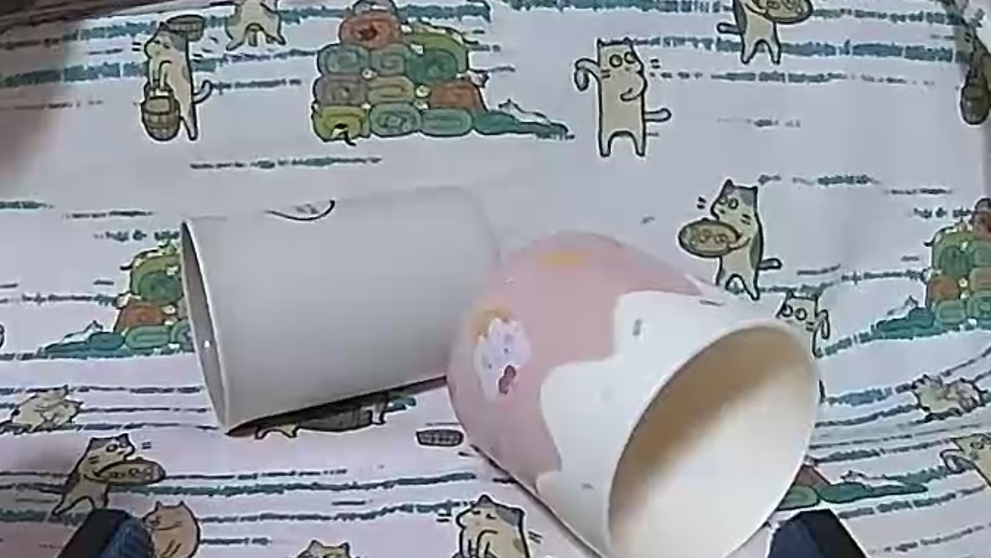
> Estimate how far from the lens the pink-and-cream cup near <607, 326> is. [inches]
I'd estimate 9.3 inches.
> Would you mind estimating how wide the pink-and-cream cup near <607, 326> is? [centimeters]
I'd estimate 7.3 centimeters.
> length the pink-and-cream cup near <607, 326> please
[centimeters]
It measures roughly 11.3 centimeters.
